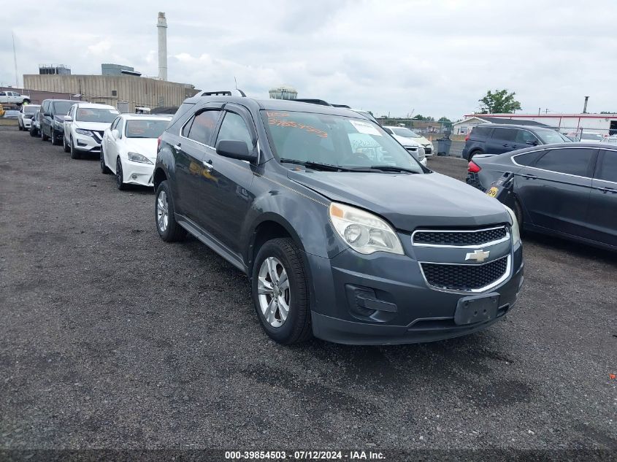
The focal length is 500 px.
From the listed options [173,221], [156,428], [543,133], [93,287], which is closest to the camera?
[156,428]

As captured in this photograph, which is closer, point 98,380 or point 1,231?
point 98,380

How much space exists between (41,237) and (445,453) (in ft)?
19.2

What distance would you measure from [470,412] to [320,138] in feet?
8.42

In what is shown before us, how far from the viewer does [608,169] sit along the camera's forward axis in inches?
261

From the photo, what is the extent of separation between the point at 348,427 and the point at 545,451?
3.57 ft

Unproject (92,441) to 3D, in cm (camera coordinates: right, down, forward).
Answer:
(-114, 111, 267)

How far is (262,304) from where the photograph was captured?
13.1ft

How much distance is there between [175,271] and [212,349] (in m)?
1.88

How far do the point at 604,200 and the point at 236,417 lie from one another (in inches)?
225

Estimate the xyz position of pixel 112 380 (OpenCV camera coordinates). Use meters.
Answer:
(-1.27, 0.96, 3.25)

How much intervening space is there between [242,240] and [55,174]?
393 inches

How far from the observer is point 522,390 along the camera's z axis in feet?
11.2

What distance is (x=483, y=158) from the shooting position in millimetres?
8523

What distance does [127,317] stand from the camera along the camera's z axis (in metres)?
4.22

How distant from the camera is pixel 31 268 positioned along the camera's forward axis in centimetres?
534

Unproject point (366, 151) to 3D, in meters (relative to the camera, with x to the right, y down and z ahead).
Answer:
(0.53, -0.73, 4.64)

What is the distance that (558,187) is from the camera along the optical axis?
23.1 feet

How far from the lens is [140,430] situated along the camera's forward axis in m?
2.78

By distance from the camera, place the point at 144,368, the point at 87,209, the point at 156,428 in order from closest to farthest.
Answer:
the point at 156,428 → the point at 144,368 → the point at 87,209

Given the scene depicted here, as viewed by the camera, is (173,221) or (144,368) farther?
(173,221)

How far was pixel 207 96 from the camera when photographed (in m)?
5.74

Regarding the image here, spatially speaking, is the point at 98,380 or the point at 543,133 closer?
the point at 98,380
